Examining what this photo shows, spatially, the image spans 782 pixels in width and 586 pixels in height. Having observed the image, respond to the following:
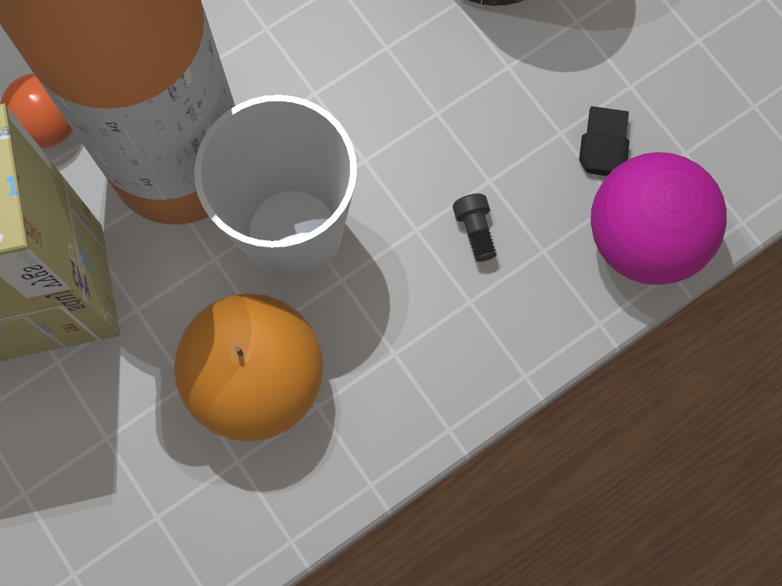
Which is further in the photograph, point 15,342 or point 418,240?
point 418,240

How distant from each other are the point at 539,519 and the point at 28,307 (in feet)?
2.876

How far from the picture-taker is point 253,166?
567 mm

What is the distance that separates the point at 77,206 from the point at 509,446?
2.737 feet

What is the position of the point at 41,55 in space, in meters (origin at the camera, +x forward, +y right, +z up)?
(0.422, -0.131, 0.089)

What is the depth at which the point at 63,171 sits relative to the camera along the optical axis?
0.611 m

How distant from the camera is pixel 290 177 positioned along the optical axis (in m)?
0.589

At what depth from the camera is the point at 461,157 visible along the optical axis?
0.613 meters

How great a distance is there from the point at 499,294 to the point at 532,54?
0.459 ft

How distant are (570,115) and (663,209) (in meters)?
0.106

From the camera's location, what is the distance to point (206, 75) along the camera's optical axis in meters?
0.487

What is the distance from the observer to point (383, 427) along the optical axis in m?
0.576

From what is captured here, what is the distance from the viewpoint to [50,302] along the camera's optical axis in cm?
50.9

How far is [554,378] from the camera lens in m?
0.582

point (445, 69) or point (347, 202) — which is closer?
point (347, 202)

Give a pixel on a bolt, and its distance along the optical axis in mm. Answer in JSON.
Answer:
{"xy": [476, 224], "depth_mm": 588}

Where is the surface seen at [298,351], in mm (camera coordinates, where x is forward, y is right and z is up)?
(527, -43, -27)

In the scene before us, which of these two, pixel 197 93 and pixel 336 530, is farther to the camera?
pixel 336 530

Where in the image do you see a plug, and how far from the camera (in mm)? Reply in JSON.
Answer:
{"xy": [604, 140], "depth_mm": 604}
